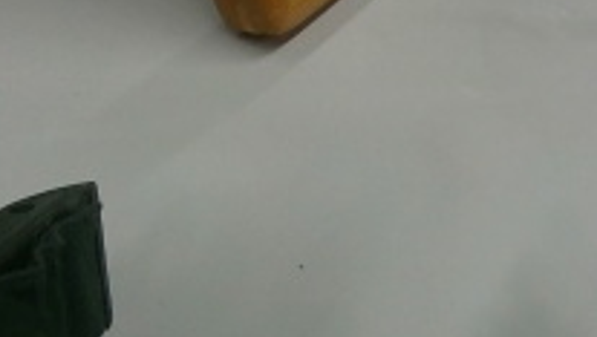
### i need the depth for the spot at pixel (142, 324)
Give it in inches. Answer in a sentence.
The spot at pixel (142, 324) appears at a camera distance of 5.4 inches.

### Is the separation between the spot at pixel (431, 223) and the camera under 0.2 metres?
yes

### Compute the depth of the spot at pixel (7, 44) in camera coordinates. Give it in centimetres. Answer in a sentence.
Seen from the camera, the spot at pixel (7, 44) lies at a depth of 19.5 centimetres.

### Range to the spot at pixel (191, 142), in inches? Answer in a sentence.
In this image, the depth of the spot at pixel (191, 142) is roughly 6.8 inches.

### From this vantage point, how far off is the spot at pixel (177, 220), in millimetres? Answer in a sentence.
In camera coordinates, the spot at pixel (177, 220) has a depth of 156 millimetres.

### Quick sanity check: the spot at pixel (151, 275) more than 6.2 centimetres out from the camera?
yes

